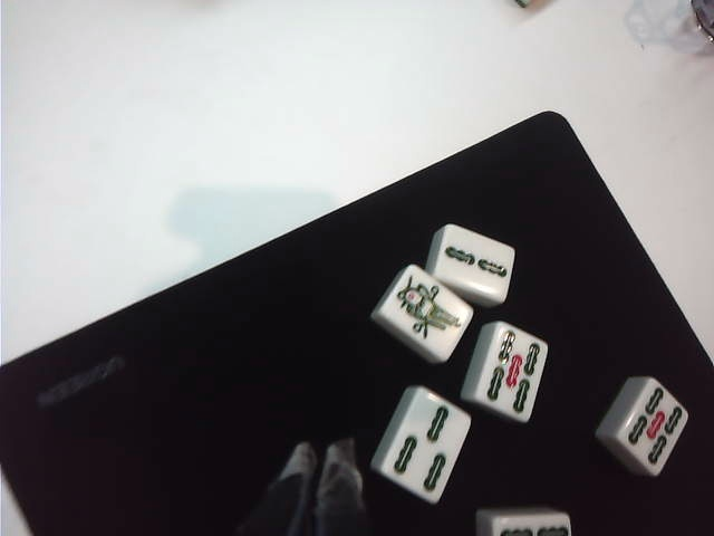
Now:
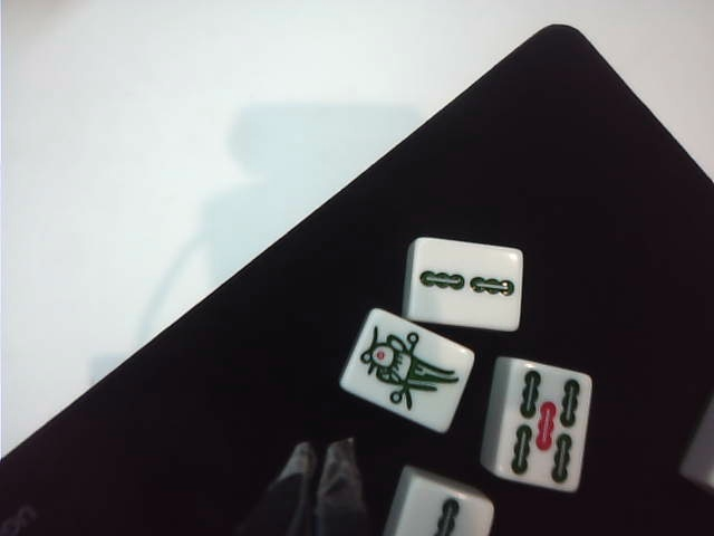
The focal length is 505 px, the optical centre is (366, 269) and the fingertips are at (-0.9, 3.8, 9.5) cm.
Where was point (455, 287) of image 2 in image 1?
[468, 262]
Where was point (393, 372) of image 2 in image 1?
[418, 309]
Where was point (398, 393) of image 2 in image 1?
[419, 325]
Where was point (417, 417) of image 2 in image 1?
[429, 345]
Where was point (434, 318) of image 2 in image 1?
[451, 280]
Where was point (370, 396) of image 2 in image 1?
[399, 324]
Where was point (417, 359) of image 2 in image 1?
[436, 304]
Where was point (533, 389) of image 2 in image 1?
[509, 343]
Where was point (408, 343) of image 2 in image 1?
[431, 293]
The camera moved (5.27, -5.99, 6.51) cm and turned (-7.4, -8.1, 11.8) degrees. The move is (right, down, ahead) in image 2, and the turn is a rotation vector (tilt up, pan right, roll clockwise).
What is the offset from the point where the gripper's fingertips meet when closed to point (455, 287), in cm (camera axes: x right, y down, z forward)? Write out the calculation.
Same point in image 1: (468, 262)
Lens distortion: small
Without the rotation = (468, 262) rotated by (7.4, 8.1, -11.8) degrees = (536, 165)
Disparity in y = 165 − 287 = -122 px
Pixels from centre = 165 − 269 = -104 px
Depth = (focal length × move down − pixels from centre × move ahead) ÷ disparity = (505 × (-5.99) − (-104) × 6.51) ÷ (-122) = (-3024.95 − (-677.04)) ÷ (-122) = -2347.91 ÷ (-122) = 19.2 cm
Right of the camera = (x − centre x) × depth ÷ focal length = (455 − 366) × 19.2 ÷ 505 = 3.4 cm
Down from the camera = (y − centre y) × depth ÷ focal length = (287 − 269) × 19.2 ÷ 505 = 0.7 cm
From the fingertips = (right, down, depth) − fingertips = (3.4, 0.7, 19.2) − (-0.9, 3.8, 9.5) = (4.3, -3.1, 9.7) cm
Between the fingers? no
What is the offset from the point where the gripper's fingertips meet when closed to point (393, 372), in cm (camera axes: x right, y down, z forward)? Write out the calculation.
Same point in image 1: (418, 309)
Lens distortion: small
Without the rotation = (418, 309) rotated by (7.4, 8.1, -11.8) degrees = (492, 225)
Disparity in y = 225 − 372 = -147 px
Pixels from centre = 225 − 269 = -44 px
Depth = (focal length × move down − pixels from centre × move ahead) ÷ disparity = (505 × (-5.99) − (-44) × 6.51) ÷ (-147) = (-3024.95 − (-286.44)) ÷ (-147) = -2738.51 ÷ (-147) = 18.6 cm
Right of the camera = (x − centre x) × depth ÷ focal length = (393 − 366) × 18.6 ÷ 505 = 1.0 cm
Down from the camera = (y − centre y) × depth ÷ focal length = (372 − 269) × 18.6 ÷ 505 = 3.8 cm
From the fingertips = (right, down, depth) − fingertips = (1.0, 3.8, 18.6) − (-0.9, 3.8, 9.5) = (1.9, 0.0, 9.1) cm
Between the fingers? no
